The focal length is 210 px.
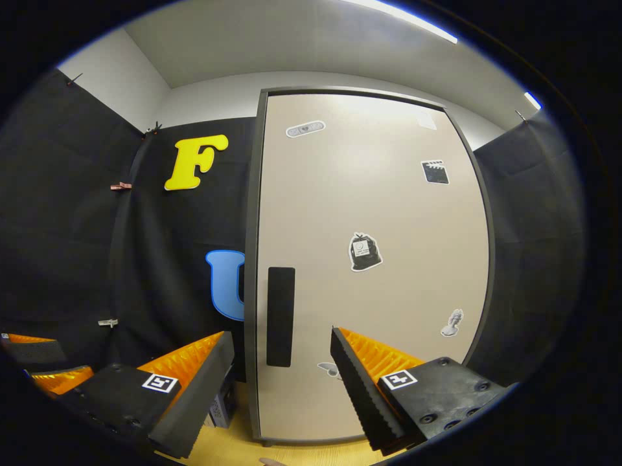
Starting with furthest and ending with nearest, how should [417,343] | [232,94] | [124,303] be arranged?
[232,94], [124,303], [417,343]

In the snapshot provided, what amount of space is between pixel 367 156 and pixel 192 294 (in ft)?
2.357

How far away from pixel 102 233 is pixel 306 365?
36.64 inches

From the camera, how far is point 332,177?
260 mm

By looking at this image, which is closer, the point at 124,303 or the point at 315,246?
the point at 315,246

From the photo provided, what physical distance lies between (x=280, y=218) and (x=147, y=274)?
72.9 cm

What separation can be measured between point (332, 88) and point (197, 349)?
448 millimetres

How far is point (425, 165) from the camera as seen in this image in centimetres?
26.1

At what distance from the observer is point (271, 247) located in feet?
0.795

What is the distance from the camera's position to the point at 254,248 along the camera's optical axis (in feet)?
0.788

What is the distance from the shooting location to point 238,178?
2.335ft

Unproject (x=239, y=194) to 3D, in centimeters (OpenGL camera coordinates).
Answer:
(-25.4, 16.0, -70.1)

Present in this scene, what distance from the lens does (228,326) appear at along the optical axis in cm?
61.4

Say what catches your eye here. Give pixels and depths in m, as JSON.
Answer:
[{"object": "black vertical handle", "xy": [280, 317], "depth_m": 0.222}, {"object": "tall beige cabinet", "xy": [373, 213], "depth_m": 0.250}]

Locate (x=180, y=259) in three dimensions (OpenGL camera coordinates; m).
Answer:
(-0.473, -0.109, -0.641)

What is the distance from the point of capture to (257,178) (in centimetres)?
25.9

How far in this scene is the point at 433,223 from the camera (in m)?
0.245

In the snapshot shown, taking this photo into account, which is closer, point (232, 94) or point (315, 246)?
point (315, 246)
